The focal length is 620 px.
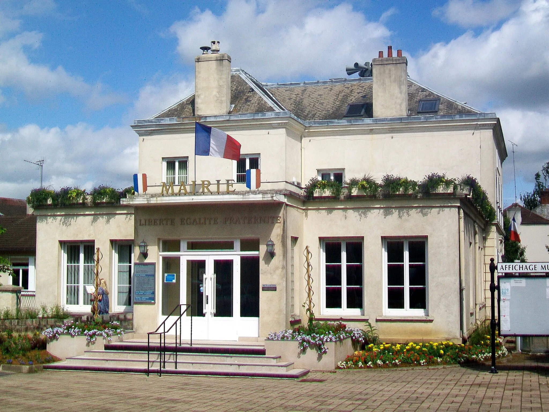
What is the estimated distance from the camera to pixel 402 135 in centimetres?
1964

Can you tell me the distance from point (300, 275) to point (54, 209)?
26.7 ft

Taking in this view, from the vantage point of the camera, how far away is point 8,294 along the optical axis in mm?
19562

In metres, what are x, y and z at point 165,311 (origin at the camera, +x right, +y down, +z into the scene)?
(-2.89, 2.81, 16.42)

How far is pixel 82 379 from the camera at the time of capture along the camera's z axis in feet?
43.1

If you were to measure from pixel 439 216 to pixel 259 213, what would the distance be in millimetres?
4631

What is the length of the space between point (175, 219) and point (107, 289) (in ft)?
13.1

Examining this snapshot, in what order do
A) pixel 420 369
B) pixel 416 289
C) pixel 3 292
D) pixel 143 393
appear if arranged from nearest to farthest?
pixel 143 393
pixel 420 369
pixel 416 289
pixel 3 292

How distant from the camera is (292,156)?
61.5 feet

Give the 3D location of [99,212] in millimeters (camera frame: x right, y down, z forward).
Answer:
(-5321, 200, 18812)

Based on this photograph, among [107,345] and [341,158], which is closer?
[107,345]

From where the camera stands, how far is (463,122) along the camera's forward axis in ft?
63.8

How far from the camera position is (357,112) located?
20.6m

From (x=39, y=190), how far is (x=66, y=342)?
5.92 metres

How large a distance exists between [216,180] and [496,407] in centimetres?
952

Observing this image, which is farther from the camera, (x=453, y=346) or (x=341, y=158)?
(x=341, y=158)

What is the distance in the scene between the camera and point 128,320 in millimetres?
17484

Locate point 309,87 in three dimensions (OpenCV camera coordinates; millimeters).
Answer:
(1316, -4453, 23266)

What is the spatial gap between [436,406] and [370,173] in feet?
34.9

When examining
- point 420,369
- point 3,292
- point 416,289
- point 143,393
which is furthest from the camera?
point 3,292

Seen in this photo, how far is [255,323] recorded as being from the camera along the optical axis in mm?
15680

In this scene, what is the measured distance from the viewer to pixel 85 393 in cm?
1138

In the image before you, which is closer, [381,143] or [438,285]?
[438,285]
